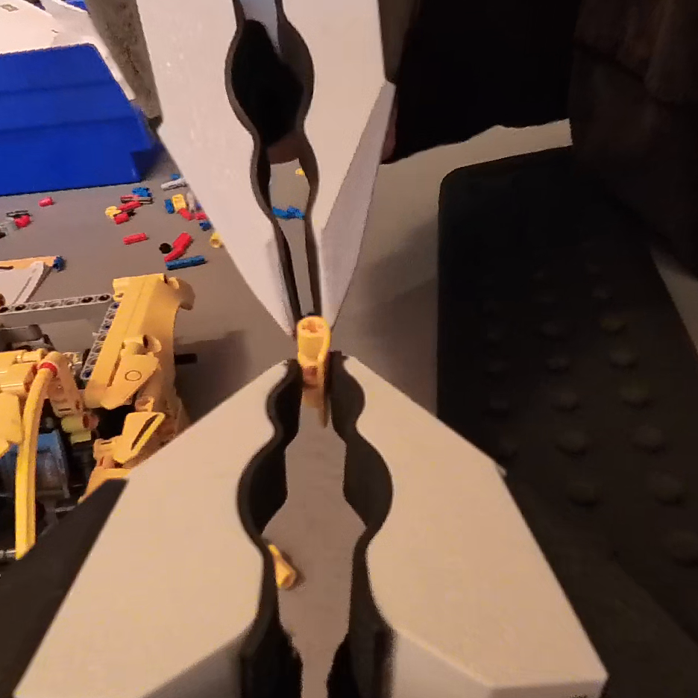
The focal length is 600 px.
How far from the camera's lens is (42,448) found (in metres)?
0.206

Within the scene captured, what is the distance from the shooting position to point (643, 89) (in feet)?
0.858

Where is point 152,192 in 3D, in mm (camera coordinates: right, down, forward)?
(-155, -117, 483)

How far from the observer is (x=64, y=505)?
185mm

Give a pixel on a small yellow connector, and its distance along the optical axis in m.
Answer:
(312, 350), 0.136 m

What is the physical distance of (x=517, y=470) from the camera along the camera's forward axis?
203mm

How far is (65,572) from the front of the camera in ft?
0.243

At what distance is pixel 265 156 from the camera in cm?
16.6

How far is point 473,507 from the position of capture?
0.289ft

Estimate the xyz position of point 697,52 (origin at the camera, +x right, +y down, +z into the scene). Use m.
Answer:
(0.120, -0.099, 0.227)

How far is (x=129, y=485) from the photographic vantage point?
90mm
